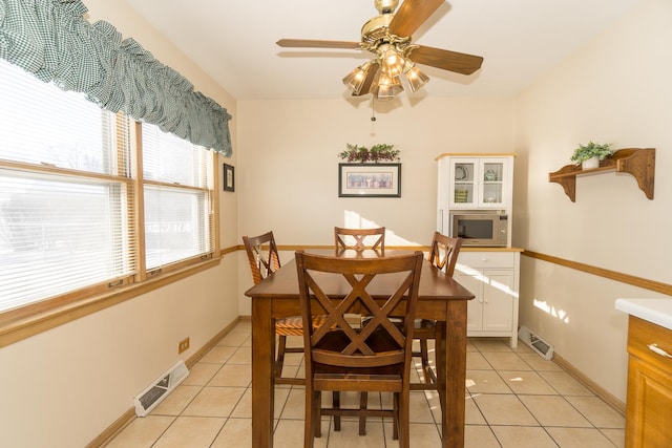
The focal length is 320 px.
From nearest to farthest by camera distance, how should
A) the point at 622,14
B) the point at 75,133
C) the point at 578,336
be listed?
the point at 75,133, the point at 622,14, the point at 578,336

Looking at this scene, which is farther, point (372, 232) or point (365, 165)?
point (365, 165)

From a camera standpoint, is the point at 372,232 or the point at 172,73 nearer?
the point at 172,73

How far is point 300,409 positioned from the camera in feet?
6.81

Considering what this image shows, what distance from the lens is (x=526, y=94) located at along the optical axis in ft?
10.6

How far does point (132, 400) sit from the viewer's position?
6.48 feet

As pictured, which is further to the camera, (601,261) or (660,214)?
(601,261)

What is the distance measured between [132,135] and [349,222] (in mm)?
2248

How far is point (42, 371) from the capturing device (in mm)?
1416

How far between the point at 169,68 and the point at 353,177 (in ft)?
6.68

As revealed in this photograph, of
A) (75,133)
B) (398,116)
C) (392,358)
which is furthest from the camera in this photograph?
(398,116)

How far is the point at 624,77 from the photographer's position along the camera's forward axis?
2027 mm

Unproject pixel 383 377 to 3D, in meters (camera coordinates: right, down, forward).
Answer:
(0.20, 0.65, 1.35)

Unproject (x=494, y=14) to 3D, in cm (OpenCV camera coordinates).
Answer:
(101, -134, 204)

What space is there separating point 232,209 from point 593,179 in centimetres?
326

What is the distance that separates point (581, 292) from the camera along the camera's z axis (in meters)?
2.41

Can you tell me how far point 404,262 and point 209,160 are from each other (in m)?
2.51

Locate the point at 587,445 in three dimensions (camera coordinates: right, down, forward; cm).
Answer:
(139, 123, 177)

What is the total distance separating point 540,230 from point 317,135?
8.07 feet

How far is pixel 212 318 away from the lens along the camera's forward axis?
305 centimetres

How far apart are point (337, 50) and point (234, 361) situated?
270 cm

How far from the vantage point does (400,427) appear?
1.35 metres

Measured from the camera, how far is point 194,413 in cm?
201
